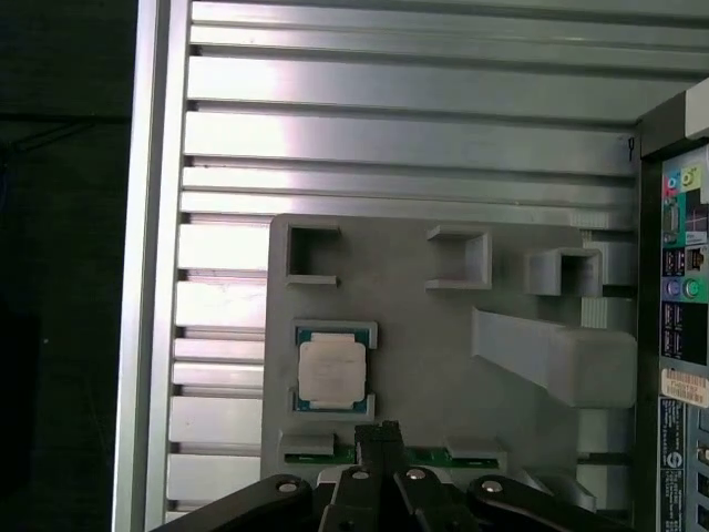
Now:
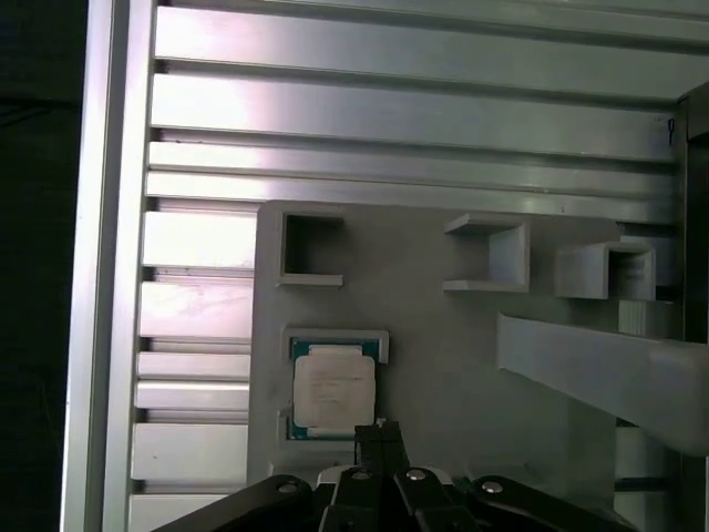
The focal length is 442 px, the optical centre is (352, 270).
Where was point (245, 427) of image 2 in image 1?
[260, 401]
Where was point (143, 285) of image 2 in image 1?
[178, 284]
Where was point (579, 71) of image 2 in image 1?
[547, 98]
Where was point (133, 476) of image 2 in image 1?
[171, 438]
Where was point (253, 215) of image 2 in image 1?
[266, 226]
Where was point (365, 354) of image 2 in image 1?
[357, 341]
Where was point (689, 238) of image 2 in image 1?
[643, 243]
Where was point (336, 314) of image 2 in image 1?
[334, 308]
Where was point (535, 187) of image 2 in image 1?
[507, 200]
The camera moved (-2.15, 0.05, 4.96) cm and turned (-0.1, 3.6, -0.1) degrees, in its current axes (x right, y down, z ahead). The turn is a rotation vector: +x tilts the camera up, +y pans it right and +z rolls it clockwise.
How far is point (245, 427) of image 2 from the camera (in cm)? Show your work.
In image 1: (260, 401)
Lens distortion: small
Corrected for the turn = (260, 401) rotated by (0.1, -3.6, 0.1) degrees = (230, 402)
Disparity in y = 402 − 427 = -25 px
Pixels from centre = 402 − 270 = 132 px
Depth = (focal length × move down − pixels from centre × move ahead) / disparity = (442 × 0.05 − 132 × 4.96) / (-25) = (22.1 − 654.72) / (-25) = -632.62 / (-25) = 25.3 cm
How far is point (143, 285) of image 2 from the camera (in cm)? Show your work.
In image 1: (178, 284)
Lens distortion: small
Corrected for the turn = (178, 284) rotated by (0.1, -3.6, 0.1) degrees = (145, 283)
Disparity in x = 145 − 143 = 2 px, too small to triangulate
Estimated depth ≈ 24.8 cm
